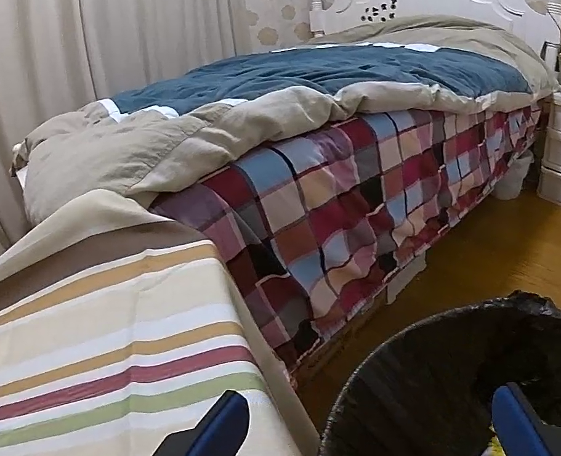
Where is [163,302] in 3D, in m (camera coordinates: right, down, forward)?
(-0.079, 0.046, 0.241)

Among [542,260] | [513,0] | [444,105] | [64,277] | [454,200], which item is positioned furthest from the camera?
[513,0]

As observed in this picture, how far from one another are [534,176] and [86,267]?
1.858 metres

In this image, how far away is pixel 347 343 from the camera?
967 mm

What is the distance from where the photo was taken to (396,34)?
1618mm

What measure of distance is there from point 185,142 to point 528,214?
4.882 feet

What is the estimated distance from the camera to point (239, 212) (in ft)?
1.601

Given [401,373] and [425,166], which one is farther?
[425,166]

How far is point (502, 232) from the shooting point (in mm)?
1292

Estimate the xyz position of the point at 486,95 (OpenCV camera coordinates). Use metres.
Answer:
(0.525, -0.384, 0.871)

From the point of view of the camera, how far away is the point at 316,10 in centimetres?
232.9

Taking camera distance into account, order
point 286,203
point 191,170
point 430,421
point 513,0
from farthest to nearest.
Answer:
point 513,0 → point 286,203 → point 191,170 → point 430,421

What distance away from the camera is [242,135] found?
48.5cm

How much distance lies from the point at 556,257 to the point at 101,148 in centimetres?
140.6

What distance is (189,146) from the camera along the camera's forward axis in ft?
1.466

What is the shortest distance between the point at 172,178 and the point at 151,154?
3.9cm

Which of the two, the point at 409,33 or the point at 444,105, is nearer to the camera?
the point at 444,105

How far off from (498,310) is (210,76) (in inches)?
51.08

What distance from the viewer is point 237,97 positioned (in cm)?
51.7

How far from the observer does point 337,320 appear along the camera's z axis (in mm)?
669

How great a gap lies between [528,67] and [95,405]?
163.6 centimetres

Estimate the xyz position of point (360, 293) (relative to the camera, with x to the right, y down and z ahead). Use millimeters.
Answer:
(152, 124, 703)

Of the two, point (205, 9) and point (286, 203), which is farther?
point (205, 9)
